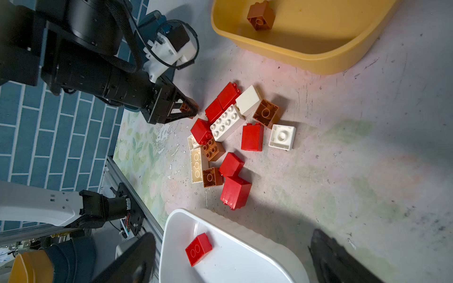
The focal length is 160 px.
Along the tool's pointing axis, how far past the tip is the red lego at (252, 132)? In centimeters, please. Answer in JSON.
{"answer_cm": 17.8}

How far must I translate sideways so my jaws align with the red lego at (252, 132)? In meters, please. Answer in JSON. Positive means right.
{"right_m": 0.038}

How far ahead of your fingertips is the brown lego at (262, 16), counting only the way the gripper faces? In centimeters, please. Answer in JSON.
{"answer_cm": 24.3}

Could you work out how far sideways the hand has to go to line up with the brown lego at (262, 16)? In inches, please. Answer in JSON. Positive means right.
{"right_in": 2.0}

